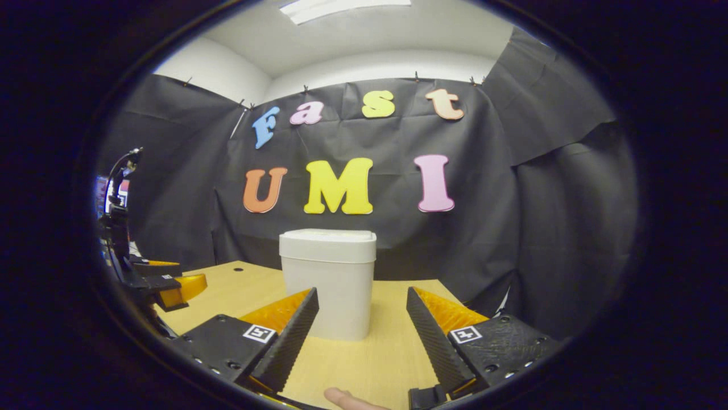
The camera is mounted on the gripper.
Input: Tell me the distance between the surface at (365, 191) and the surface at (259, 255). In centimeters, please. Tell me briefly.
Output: Best guess: 74.4 cm.
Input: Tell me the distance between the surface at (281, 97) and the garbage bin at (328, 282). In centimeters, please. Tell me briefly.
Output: Best guess: 150.5 cm.
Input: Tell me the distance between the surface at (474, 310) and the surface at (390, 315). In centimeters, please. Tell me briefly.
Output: Best guess: 58.2 cm.
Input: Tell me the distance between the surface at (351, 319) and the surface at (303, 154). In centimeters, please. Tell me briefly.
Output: Best guess: 94.2 cm.
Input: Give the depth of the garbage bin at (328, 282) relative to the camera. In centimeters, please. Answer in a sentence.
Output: I'd say 32.6 cm.
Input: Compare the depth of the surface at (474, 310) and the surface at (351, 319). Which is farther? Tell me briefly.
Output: Farther: the surface at (474, 310)
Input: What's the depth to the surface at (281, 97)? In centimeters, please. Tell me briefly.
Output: About 105.4 cm from the camera.
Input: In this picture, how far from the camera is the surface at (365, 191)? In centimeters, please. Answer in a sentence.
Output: I'd estimate 86.8 cm.
